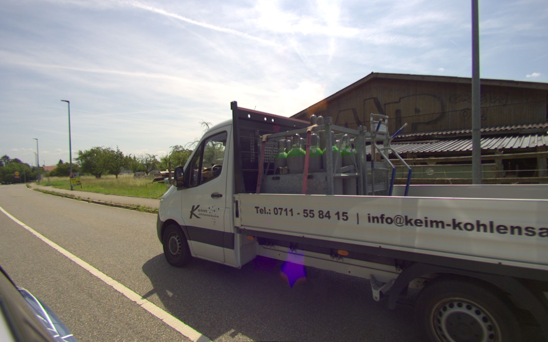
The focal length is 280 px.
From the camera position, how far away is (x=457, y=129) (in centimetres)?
282

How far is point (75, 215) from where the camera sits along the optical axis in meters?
11.0

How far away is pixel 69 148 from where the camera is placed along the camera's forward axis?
2635cm

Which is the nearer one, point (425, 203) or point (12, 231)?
point (425, 203)

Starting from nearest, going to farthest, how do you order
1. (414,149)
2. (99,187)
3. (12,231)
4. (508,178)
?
(414,149) → (508,178) → (12,231) → (99,187)

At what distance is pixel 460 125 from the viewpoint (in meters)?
2.90

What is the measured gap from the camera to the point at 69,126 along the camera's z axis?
26.5 metres

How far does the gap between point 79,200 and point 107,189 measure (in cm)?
695

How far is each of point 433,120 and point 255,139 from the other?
194cm

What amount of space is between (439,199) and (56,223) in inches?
422

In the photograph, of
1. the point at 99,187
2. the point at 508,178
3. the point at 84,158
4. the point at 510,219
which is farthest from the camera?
the point at 84,158

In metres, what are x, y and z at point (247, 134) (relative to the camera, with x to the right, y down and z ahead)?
(-0.28, -0.43, 3.57)

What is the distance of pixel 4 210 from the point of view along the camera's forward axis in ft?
43.9

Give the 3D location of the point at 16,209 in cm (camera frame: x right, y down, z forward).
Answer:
(-1238, 188, 1394)

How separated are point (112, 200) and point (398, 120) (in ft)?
55.0

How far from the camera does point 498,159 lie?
2839mm

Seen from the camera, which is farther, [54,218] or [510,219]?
[54,218]

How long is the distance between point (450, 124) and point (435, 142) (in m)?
0.20

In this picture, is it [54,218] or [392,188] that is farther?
[54,218]

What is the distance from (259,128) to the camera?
3.38m

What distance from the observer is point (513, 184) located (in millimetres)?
2829

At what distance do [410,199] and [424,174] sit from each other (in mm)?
361

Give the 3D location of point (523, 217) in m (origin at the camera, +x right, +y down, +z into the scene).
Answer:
(1.57, 0.28, 1.76)
